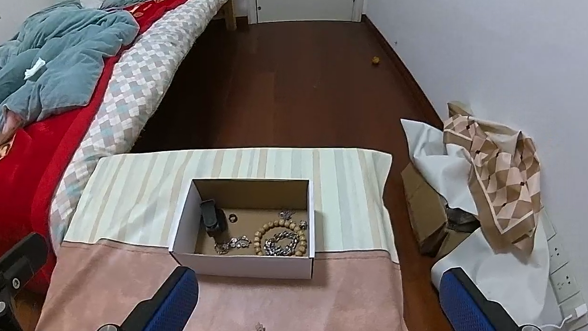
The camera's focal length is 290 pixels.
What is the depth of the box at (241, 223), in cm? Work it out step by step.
Physical span ≈ 13.6 cm
Endpoints: (241, 277), (242, 179)
Span in pixels = √((242 - 241)² + (277 - 179)²) = 98 px
Depth = focal length · physical span / span in pixels = 290 · 13.6 / 98 = 40.2 cm
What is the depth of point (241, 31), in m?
2.00
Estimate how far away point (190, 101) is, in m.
1.38
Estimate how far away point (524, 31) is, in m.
0.60
